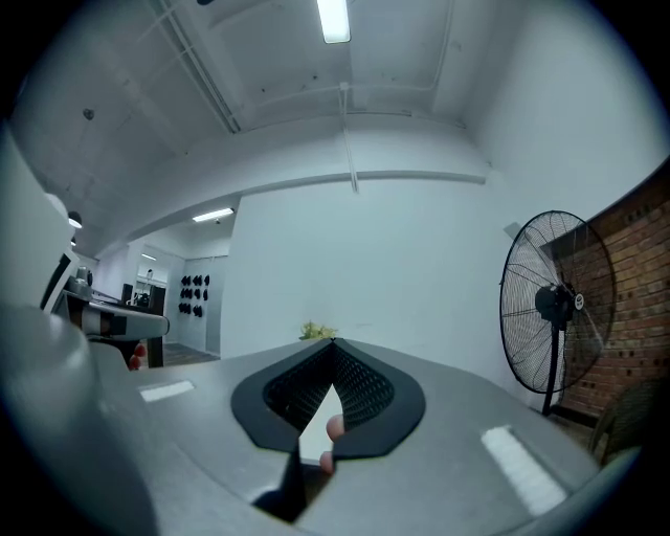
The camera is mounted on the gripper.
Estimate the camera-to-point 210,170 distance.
roughly 144.5 cm
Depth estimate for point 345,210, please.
roughly 109.7 cm
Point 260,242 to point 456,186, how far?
roughly 167.5 cm
